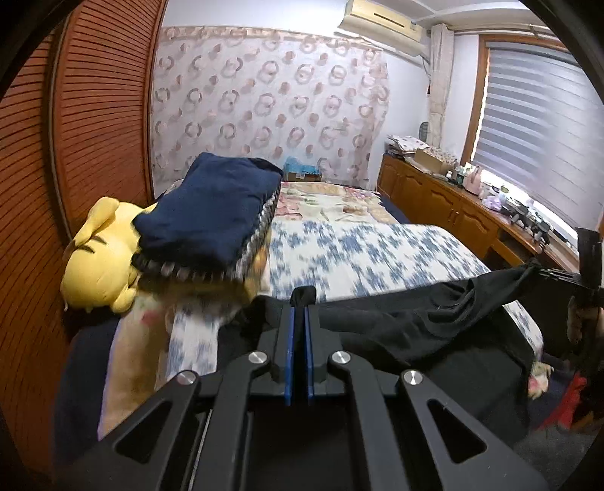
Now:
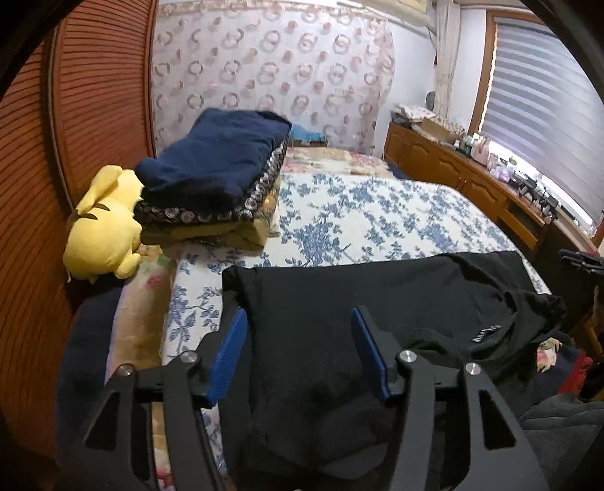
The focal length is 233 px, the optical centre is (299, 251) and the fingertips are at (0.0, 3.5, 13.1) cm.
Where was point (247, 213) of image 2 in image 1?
[238, 277]
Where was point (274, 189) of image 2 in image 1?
[265, 245]
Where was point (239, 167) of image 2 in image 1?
[231, 225]
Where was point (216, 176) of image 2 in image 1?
[209, 236]
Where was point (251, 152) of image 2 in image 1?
[243, 209]
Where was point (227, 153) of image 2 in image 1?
[219, 209]
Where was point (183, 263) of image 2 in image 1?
[179, 315]
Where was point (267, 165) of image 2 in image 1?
[258, 221]
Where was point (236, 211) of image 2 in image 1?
[228, 274]
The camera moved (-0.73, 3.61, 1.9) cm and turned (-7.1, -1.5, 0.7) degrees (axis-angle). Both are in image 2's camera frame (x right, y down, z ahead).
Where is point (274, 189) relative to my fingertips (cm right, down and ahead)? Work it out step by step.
Same point in image 1: (265, 245)
Lens distortion: small
Without the rotation = (265, 245) rotated by (7.1, 1.5, -0.7) degrees = (271, 216)
Parallax in y = 216 - 189 = 27 px
Pixels from centre = 216 - 251 = -35 px
Depth = (focal length · move down - pixels from centre · move ahead) / parallax = (233 · 3.61 - (-35) · 1.9) / 27 = (841.13 - (-66.5)) / 27 = 907.63 / 27 = 33.6 cm
Right of the camera ≈ -3.7 cm
Down from the camera ≈ -9.3 cm
From the fingertips = (right, down, depth) - fingertips = (-3.7, -9.3, 33.6) - (0.0, 3.5, 13.1) = (-3.7, -12.8, 20.5) cm
Between the fingers? no
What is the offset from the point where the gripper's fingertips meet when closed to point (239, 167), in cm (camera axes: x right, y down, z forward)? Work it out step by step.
Same point in image 1: (231, 225)
Lens distortion: too large to triangulate
Depth ≈ 26.6 cm
Right of the camera ≈ -7.4 cm
Down from the camera ≈ -10.4 cm
From the fingertips = (right, down, depth) - fingertips = (-7.4, -10.4, 26.6) - (0.0, 3.5, 13.1) = (-7.4, -13.9, 13.5) cm
Between the fingers? no
